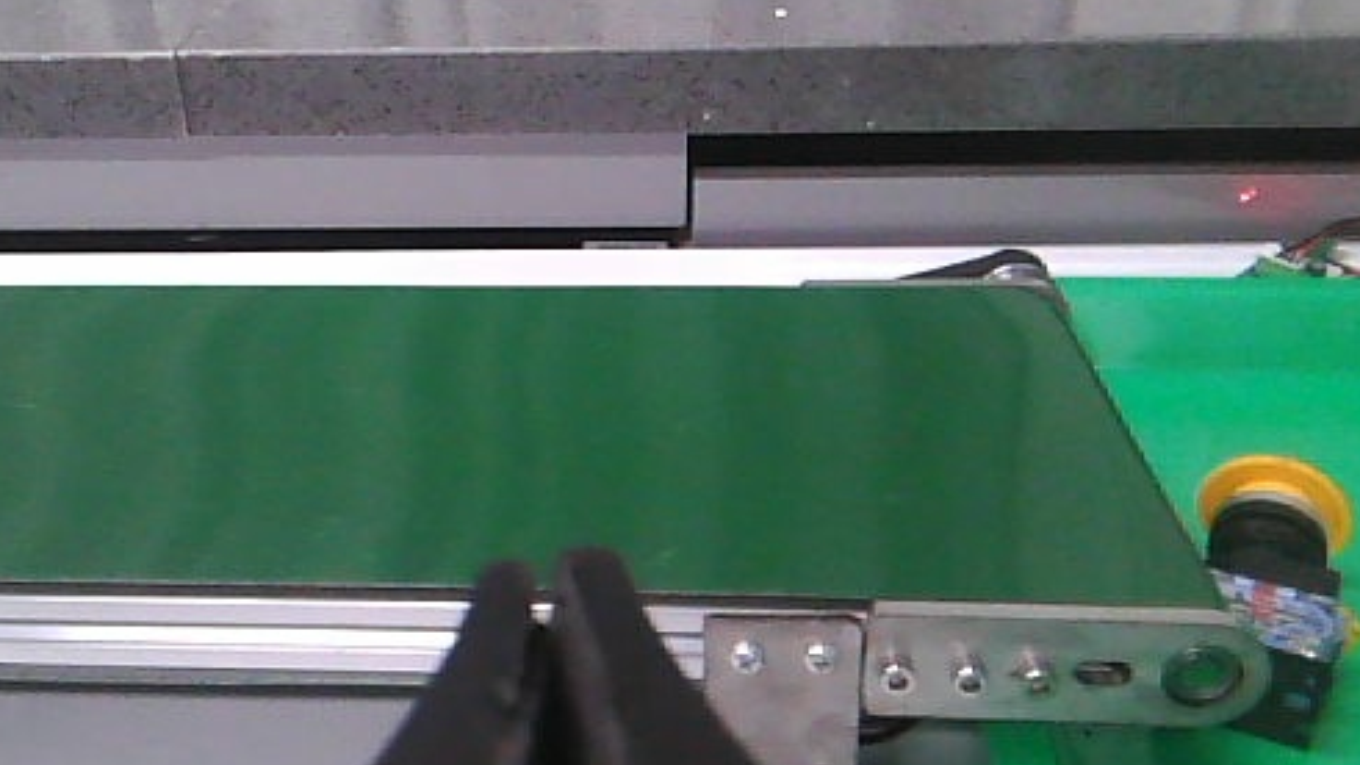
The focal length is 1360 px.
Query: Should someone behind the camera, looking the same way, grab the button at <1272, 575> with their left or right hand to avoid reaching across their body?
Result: Right
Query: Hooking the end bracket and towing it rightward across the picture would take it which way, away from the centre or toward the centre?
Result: Away from the centre
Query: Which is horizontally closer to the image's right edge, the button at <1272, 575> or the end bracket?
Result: The button
